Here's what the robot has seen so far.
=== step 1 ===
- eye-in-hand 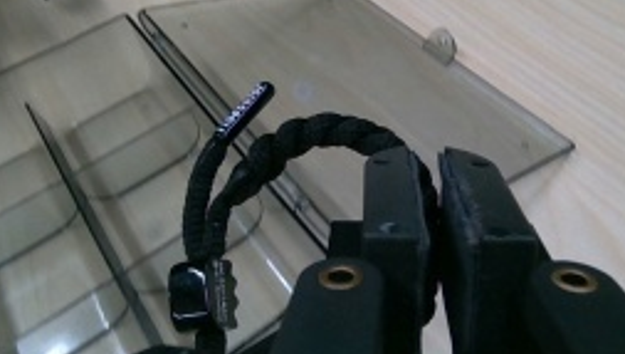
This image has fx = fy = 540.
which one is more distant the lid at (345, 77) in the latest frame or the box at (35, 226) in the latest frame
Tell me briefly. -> I think the lid.
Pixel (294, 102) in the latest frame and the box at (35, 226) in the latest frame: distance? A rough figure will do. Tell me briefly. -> That's roughly 13 centimeters.
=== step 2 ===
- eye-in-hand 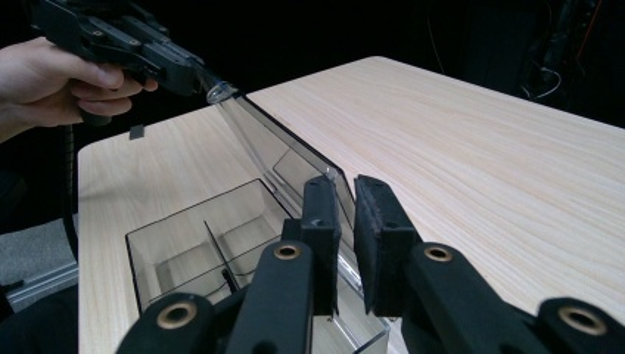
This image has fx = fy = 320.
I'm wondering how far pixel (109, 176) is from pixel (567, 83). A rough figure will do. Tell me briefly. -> That's roughly 169 centimeters.
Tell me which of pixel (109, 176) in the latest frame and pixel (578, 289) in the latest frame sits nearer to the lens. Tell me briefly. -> Pixel (578, 289) in the latest frame is nearer.
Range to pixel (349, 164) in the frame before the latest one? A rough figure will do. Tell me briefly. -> 25 centimeters from the camera.
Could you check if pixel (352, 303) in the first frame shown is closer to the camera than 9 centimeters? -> yes
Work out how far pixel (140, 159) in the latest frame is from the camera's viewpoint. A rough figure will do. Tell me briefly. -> Roughly 44 centimeters from the viewpoint.
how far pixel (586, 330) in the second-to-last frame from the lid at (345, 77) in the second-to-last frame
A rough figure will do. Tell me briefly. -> About 24 centimeters, straight-line.
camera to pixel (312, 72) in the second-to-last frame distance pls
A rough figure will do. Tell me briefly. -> 29 centimeters or so.
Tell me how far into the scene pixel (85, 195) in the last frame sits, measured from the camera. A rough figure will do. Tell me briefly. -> 39 centimeters from the camera.
